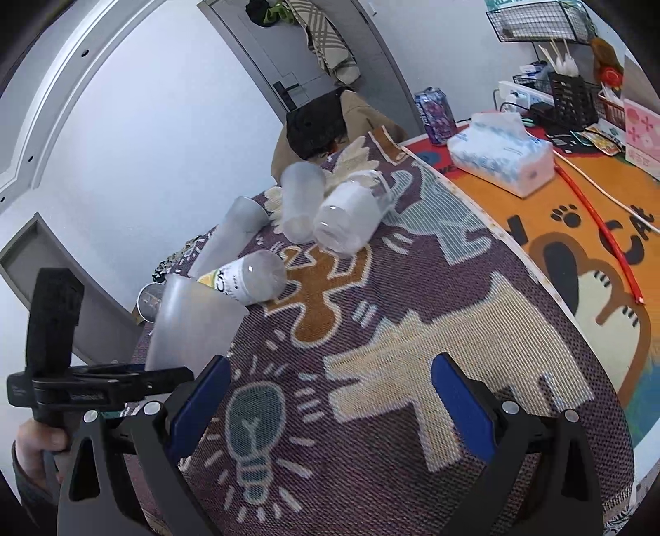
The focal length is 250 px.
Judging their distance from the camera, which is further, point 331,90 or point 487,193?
point 331,90

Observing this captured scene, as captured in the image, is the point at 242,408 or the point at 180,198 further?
the point at 180,198

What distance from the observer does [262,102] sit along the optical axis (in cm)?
131.7

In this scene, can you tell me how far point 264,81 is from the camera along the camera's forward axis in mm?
1208

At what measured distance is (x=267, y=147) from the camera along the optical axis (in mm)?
1538

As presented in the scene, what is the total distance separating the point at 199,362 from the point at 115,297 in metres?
3.06

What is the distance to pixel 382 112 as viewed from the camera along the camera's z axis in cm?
142.5

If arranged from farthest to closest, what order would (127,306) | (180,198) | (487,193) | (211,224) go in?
1. (127,306)
2. (211,224)
3. (180,198)
4. (487,193)

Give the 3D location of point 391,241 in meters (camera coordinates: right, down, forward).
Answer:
(0.071, -0.048, 0.285)

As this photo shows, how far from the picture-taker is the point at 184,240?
1895 mm

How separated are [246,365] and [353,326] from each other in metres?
0.13

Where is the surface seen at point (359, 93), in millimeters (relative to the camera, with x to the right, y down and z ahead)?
(192, -1252, 1328)

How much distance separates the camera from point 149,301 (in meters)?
0.39

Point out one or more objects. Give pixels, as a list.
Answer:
- orange mat (578, 231)

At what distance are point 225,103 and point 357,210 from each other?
5.461ft

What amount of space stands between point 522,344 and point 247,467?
0.806 feet

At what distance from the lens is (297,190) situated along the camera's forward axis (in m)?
0.40

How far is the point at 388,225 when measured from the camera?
307 millimetres
